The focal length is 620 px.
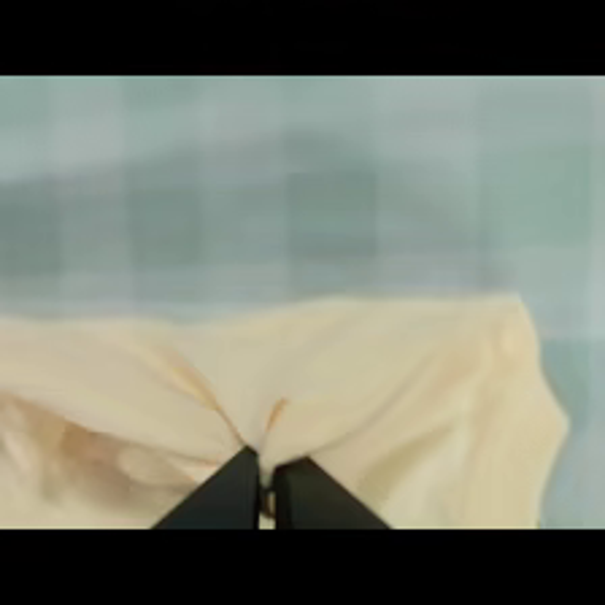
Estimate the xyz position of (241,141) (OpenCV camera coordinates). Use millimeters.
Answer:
(-9, -88, 281)

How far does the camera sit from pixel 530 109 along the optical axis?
24.0 centimetres

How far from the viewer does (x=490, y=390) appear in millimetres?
251

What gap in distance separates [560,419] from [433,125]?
0.130 metres

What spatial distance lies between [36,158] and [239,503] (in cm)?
24.4

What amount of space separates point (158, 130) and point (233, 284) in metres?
0.082

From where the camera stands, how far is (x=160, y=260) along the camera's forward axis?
30.3 cm

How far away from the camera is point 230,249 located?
0.951ft

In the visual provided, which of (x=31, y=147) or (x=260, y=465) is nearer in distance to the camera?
(x=260, y=465)

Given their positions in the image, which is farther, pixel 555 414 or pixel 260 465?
pixel 555 414

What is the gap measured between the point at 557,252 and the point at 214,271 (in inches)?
5.81

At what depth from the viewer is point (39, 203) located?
1.056ft

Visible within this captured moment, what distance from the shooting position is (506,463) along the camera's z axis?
0.253 metres

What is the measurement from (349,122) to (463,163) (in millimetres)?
50

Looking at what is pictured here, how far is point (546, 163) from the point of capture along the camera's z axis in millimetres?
240

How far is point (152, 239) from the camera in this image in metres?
0.303

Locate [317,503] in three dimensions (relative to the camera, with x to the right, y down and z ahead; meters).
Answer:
(0.013, 0.039, 0.144)

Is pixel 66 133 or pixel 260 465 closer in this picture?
pixel 260 465

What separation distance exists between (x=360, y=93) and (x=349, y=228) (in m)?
0.056

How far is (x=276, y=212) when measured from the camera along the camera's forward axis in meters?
0.280

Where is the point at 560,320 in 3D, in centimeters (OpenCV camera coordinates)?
(11.8, -0.6, 24.7)
